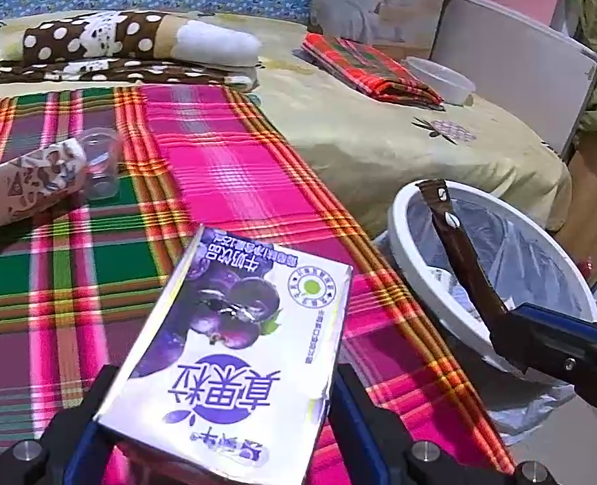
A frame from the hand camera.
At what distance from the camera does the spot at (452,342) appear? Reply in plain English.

As far as I can tell, the spot at (452,342) is 255 mm from the camera.

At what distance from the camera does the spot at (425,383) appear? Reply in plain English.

As far as I can tell, the spot at (425,383) is 206 mm from the camera.

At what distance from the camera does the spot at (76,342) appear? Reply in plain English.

As far as I can tell, the spot at (76,342) is 167 mm from the camera.

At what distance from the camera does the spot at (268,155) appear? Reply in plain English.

As far as I can tell, the spot at (268,155) is 357 mm from the camera.

